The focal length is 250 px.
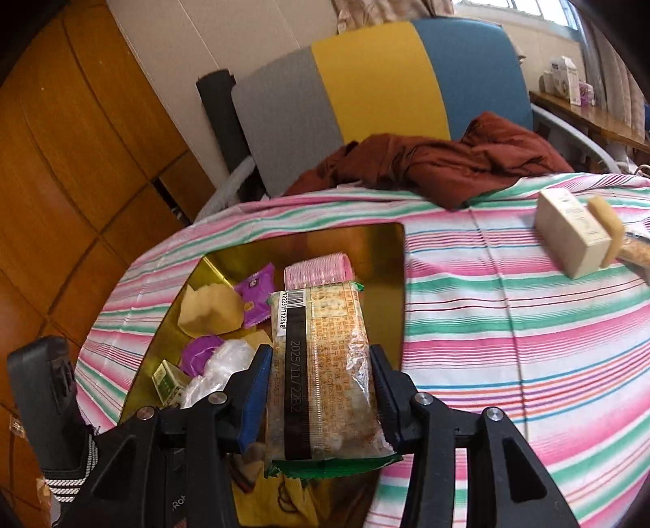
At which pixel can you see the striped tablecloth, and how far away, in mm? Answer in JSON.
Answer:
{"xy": [508, 345], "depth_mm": 154}

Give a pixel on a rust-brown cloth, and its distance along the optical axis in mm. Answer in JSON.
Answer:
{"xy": [439, 163], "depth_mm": 275}

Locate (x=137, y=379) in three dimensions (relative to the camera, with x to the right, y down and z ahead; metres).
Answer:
(-0.216, 0.114, 0.222)

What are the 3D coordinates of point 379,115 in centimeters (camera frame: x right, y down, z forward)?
(20.3, -56.6, 68.4)

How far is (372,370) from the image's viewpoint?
0.102 m

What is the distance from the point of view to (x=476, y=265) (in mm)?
215

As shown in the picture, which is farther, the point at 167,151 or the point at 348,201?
the point at 167,151

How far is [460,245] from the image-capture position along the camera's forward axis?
23.7cm

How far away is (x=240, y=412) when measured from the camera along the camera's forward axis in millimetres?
71

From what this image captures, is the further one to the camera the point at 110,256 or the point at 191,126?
the point at 191,126

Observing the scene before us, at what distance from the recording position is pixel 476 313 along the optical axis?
180 mm

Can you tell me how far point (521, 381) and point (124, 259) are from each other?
117.3 cm

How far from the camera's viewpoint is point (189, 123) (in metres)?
1.037

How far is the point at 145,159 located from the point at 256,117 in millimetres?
600

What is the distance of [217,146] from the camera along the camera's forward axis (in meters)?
1.151

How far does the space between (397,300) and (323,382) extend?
5.85 inches

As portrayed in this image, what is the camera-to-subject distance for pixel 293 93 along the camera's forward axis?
27.59 inches

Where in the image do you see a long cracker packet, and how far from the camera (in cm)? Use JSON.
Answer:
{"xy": [321, 366], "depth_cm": 10.4}

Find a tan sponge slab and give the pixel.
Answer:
[607,228]

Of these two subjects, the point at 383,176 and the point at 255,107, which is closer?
the point at 383,176

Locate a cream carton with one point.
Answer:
(569,240)
